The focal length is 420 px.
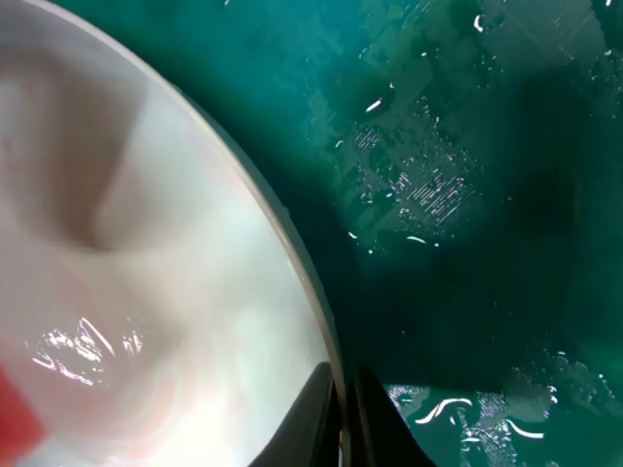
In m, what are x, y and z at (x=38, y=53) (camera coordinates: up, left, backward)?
(0.046, 0.070, -0.112)

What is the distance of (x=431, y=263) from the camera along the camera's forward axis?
88mm

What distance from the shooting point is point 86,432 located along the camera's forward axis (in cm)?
14.3

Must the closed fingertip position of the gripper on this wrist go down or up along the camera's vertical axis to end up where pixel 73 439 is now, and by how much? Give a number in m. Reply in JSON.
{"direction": "down", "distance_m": 0.034}

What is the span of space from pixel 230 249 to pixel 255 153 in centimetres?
2.4

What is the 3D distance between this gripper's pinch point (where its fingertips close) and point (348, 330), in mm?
13

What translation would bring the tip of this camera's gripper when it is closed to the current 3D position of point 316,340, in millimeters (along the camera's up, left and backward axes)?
(9, 6, -5)

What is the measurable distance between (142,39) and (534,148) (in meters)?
0.09

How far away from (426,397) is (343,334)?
0.02 metres

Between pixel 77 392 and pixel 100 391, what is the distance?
0.01 m

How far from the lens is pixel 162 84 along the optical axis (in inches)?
3.93

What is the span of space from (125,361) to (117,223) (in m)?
0.04

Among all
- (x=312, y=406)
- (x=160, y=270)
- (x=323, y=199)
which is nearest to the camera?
(x=312, y=406)

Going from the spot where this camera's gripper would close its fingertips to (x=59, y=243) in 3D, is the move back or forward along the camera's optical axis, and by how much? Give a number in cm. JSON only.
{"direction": "forward", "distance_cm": 3.3}

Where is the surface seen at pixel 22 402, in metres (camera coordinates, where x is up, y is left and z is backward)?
(-0.058, 0.099, -0.152)

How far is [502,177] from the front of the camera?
0.08 meters

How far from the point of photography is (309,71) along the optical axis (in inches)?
3.41

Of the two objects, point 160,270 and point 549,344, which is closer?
point 549,344

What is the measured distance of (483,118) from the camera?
7.7 centimetres

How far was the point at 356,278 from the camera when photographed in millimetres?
95

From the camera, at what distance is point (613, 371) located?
7.9cm

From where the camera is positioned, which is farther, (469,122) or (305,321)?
(305,321)

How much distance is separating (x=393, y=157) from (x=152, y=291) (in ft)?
0.25

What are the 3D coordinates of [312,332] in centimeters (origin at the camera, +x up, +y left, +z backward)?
(-2.3, 0.0, -10.0)

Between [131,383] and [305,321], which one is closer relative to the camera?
[305,321]

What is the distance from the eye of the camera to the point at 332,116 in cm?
8.7

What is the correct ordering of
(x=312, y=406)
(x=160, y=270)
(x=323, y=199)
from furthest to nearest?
(x=160, y=270)
(x=323, y=199)
(x=312, y=406)
